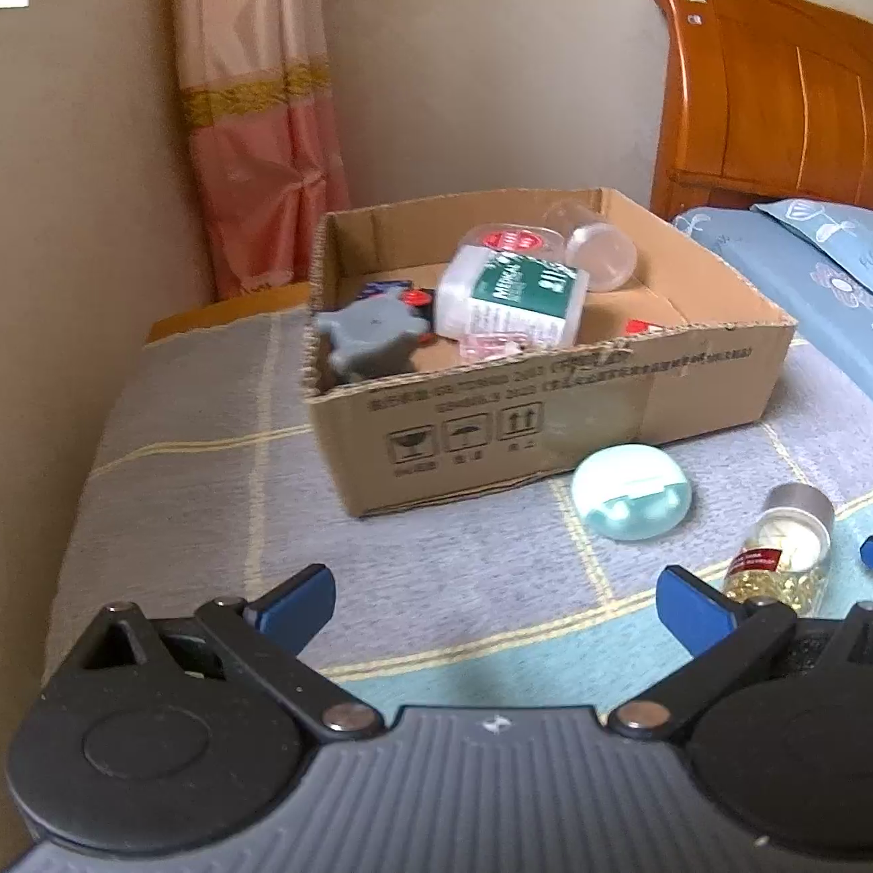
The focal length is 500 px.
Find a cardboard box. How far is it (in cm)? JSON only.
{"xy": [440, 432], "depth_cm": 21.3}
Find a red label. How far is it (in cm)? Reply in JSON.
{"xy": [757, 559], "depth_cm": 18.2}
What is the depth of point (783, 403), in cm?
30.9
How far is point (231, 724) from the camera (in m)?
0.053
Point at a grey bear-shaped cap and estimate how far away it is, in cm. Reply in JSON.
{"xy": [373, 334], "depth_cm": 20.1}
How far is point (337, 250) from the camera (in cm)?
37.2
